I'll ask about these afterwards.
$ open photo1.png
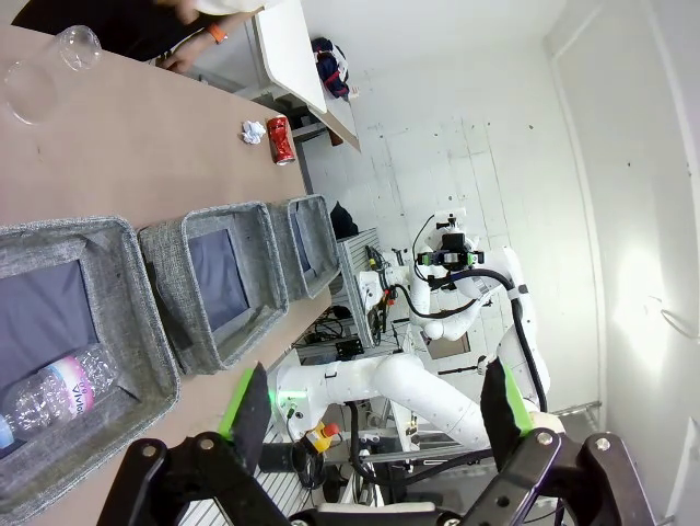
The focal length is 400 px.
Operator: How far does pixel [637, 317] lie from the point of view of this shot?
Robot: It's roughly 2472 millimeters from the lens.
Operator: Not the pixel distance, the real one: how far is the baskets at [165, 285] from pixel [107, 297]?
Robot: It comes to 81 millimeters.
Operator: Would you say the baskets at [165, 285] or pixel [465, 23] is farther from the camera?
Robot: pixel [465, 23]
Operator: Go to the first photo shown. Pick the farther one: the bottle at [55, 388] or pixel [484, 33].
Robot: Farther: pixel [484, 33]
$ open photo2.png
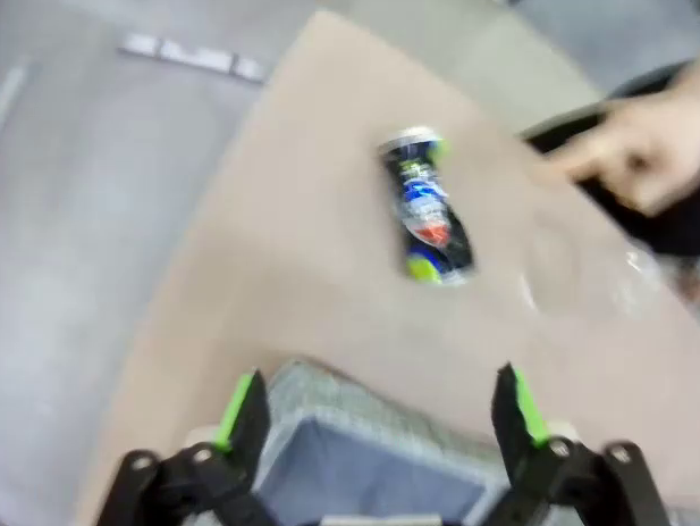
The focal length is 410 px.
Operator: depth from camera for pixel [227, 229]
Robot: Estimated at 299 millimeters.
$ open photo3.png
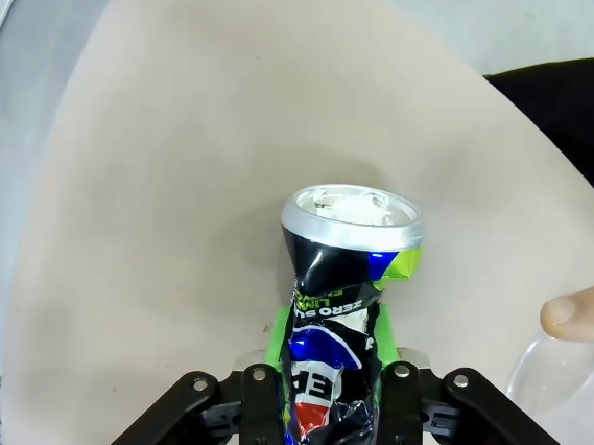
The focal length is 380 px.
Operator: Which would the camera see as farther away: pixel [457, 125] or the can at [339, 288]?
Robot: Pixel [457, 125] is further.
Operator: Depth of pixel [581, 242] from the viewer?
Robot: Approximately 162 millimeters.
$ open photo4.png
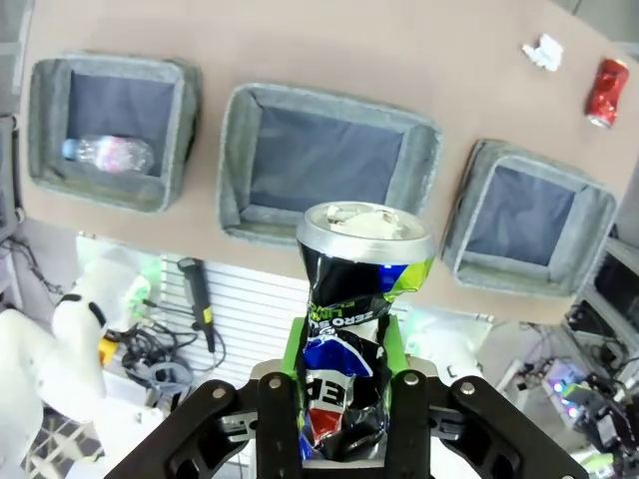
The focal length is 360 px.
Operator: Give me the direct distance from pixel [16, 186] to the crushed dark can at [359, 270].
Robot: The distance is about 2093 millimeters.
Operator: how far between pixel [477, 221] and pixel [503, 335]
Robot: Close to 1574 millimeters.
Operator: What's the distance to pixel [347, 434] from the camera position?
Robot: 123 millimeters, roughly.
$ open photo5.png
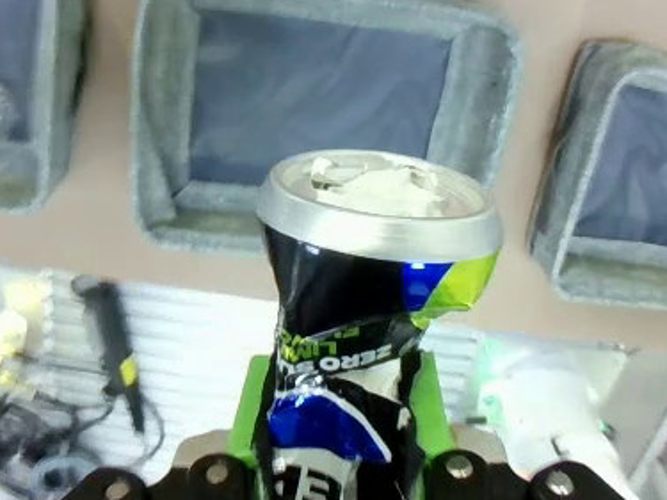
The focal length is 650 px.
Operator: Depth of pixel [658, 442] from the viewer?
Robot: 2012 millimeters, roughly.
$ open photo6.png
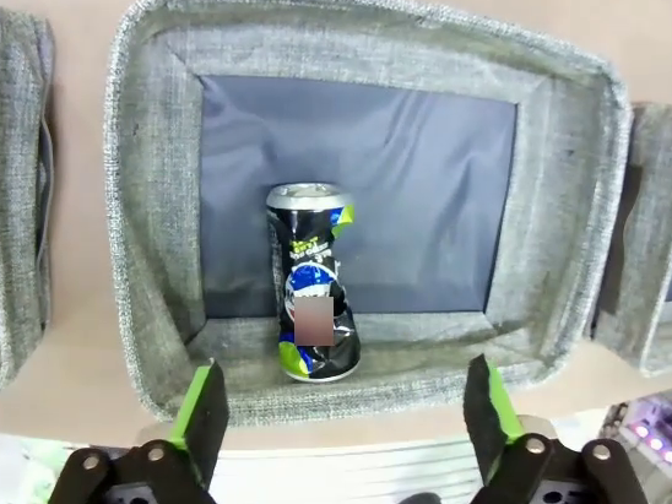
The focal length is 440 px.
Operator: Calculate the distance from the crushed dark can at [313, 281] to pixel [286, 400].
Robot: That's roughly 71 millimeters.
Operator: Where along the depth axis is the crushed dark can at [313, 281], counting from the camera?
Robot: Depth: 243 millimeters.
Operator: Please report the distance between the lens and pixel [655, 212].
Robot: Maybe 283 millimeters.
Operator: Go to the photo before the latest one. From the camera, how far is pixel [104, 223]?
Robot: Approximately 595 millimeters.
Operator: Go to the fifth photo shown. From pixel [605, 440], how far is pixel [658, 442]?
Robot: Close to 1573 millimeters.
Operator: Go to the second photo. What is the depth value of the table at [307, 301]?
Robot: It's about 315 millimeters away.
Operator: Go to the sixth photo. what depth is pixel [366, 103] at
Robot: I'd estimate 265 millimeters.
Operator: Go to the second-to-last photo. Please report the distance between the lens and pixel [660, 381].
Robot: That's 1924 millimeters.
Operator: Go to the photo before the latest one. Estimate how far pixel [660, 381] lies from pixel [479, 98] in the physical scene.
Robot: About 1784 millimeters apart.
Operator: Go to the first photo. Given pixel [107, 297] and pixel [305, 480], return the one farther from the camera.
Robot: I'd go with pixel [305, 480].
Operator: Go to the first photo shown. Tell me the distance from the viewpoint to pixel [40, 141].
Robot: It's roughly 337 millimeters from the lens.
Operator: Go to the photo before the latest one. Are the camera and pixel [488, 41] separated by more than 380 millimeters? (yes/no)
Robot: Yes
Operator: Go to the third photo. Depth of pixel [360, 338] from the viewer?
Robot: Depth: 126 millimeters.
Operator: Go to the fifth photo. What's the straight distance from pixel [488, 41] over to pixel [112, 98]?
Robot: Around 327 millimeters.
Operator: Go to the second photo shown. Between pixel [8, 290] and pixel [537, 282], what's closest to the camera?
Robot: pixel [537, 282]
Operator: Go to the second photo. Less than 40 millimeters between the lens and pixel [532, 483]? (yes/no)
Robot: No
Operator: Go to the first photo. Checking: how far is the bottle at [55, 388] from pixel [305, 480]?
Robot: ~924 millimeters
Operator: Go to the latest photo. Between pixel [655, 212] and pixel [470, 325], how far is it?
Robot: Straight line: 176 millimeters.
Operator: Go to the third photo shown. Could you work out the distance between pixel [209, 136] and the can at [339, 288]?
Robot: It's about 77 millimeters.
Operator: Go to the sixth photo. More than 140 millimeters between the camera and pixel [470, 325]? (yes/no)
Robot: Yes
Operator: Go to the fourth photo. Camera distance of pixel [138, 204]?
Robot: Close to 506 millimeters.
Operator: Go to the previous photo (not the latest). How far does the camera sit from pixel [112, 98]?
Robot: About 536 millimeters.
